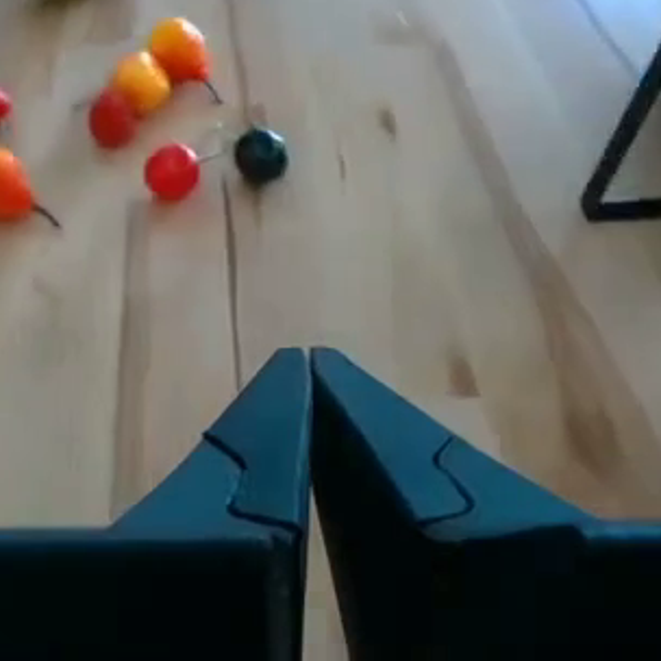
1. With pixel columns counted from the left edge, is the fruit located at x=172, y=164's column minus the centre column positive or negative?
Negative.
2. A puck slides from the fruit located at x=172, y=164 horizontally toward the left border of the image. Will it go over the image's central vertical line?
No.
